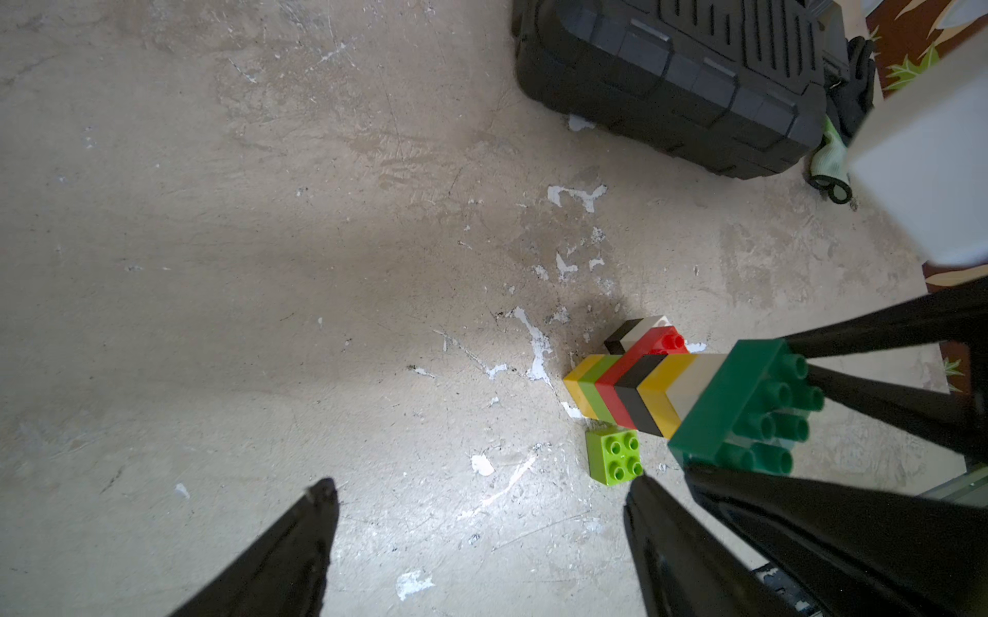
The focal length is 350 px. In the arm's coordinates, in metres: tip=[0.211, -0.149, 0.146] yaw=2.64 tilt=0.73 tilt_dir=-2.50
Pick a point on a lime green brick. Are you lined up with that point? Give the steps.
Lime green brick: pixel (612, 444)
Spot straight below the gripper: (415, 426)
Offset right in the picture ≈ 0.134 m
Offset up in the picture ≈ -0.016 m
Picture right, in the arm's axes = (cos(yaw), sin(yaw)) = (cos(2.64), sin(2.64)) = (-0.877, 0.481)
Picture up, in the arm's axes = (-sin(yaw), cos(yaw)) = (-0.481, -0.877)
Move = offset right * picture right + offset up * picture up = 0.134 * (-0.877, 0.481) + (-0.016) * (-0.481, -0.877) = (-0.110, 0.078) m
New position = tip + move = (0.211, -0.149) + (-0.110, 0.078) = (0.101, -0.071) m
Distance to move = sqrt((-0.110)^2 + 0.078^2) = 0.135 m
Lined up (within 0.02 m)? 0.135 >= 0.02, so no
